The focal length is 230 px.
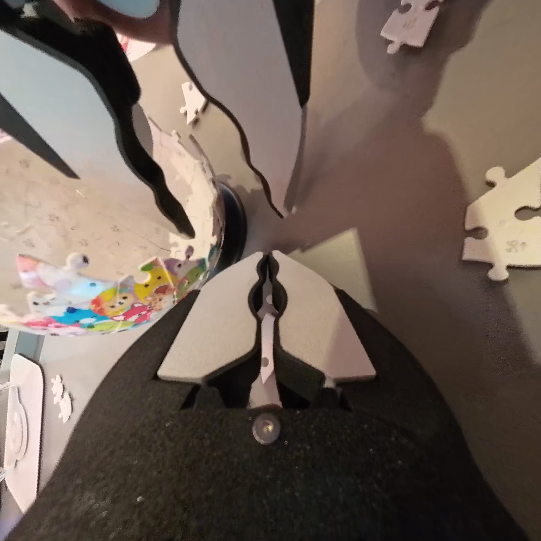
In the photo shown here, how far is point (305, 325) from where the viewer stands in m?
0.079

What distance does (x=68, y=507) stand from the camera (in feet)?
0.129

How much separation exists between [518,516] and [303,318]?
0.111 meters

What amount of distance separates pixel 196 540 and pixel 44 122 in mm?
112

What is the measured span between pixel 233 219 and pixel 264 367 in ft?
0.339

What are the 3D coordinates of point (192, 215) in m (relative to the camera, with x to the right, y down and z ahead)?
(-0.043, -0.030, 0.125)

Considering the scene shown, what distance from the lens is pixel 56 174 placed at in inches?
5.63

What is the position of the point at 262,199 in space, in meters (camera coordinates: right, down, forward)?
(-0.005, -0.049, 0.155)

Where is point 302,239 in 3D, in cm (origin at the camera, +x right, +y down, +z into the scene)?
(2.0, -1.9, 13.8)

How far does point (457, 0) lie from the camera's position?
104mm

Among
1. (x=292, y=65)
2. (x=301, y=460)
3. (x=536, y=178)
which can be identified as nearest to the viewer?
(x=301, y=460)

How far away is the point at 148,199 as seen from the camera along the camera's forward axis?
0.320 feet

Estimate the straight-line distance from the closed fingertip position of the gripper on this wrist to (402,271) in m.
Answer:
0.074

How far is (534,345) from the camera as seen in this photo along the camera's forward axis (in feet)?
0.282

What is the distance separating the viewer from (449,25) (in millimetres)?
105

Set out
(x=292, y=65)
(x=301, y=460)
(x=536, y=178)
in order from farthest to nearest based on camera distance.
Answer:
(x=536, y=178), (x=292, y=65), (x=301, y=460)

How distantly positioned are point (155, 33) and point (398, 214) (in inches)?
4.90

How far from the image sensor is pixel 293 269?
0.109 m

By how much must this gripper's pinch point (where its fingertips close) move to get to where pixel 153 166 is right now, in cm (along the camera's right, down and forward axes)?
(-4.9, -3.5, -4.6)

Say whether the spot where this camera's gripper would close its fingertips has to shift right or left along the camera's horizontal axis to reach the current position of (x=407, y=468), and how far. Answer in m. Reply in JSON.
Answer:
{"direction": "right", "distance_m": 0.027}

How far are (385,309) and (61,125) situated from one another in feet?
0.478

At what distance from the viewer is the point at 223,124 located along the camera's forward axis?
0.588 feet

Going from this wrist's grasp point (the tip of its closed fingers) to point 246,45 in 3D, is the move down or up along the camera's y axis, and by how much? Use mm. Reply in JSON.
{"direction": "up", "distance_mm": 51}

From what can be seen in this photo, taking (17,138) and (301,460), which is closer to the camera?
(301,460)

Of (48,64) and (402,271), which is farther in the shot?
(402,271)

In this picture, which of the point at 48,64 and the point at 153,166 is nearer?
the point at 48,64

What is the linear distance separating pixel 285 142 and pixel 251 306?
63 millimetres
